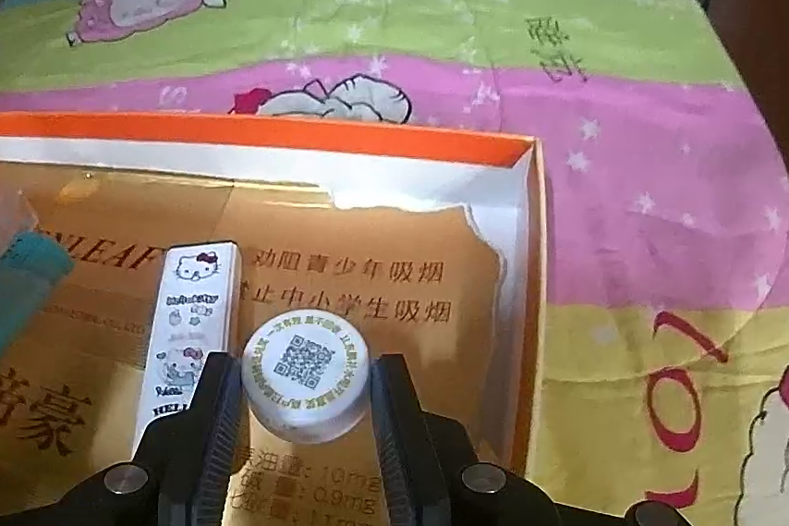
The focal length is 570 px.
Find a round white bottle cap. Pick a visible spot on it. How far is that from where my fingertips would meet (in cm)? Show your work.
Where the fingertips would meet: pixel (314, 379), depth ≈ 12.9 cm
Round white bottle cap: pixel (308, 358), depth ≈ 12.3 cm
Ahead = object depth − fingertip depth = 12.3 − 12.9 = -0.6 cm
Right of the fingertips ≈ -0.2 cm
Down from the fingertips ≈ -0.7 cm
Straight-line distance = √(ahead² + right² + down²) = √((-0.6)² + (-0.2)² + (-0.7)²) = 0.9 cm
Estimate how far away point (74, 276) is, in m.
0.202
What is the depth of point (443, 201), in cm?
19.4
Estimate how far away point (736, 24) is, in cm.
66.9
